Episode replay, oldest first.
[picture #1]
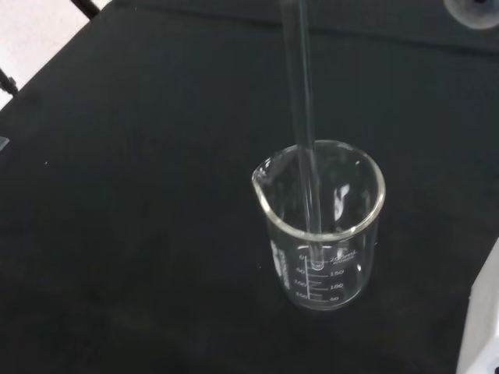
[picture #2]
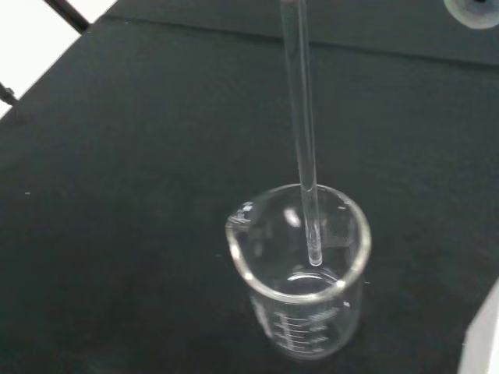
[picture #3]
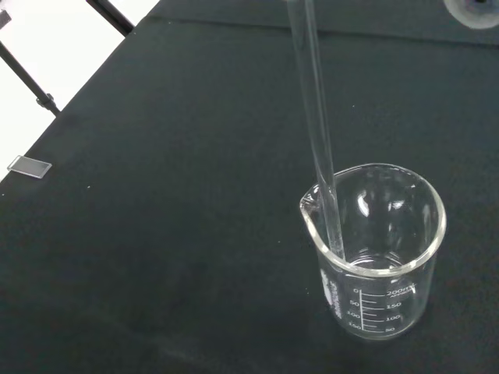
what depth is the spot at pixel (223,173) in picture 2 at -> Estimated at 39.7 cm.
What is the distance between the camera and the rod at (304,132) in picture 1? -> I'd estimate 41.3 cm.
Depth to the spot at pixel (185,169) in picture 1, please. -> About 40.8 cm.
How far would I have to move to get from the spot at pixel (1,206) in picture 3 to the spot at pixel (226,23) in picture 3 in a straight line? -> About 30.8 cm, straight-line.
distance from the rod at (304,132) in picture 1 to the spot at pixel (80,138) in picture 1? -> About 21.0 cm, straight-line.
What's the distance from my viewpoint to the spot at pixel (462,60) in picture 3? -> Maybe 43.3 cm.
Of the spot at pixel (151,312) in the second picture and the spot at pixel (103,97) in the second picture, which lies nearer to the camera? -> The spot at pixel (151,312) in the second picture sits closer.
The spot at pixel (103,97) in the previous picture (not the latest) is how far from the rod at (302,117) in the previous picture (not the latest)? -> I'd say 20.5 cm.
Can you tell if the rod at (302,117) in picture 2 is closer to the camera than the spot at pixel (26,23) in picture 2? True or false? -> True.
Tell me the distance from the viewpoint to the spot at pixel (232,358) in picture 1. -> I'd say 30.2 cm.
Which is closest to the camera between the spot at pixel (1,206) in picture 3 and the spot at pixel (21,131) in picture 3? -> That's the spot at pixel (1,206) in picture 3.
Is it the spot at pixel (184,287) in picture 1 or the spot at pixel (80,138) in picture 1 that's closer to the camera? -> the spot at pixel (184,287) in picture 1
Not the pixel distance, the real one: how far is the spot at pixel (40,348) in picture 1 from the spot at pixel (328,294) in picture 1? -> I'd say 19.7 cm.
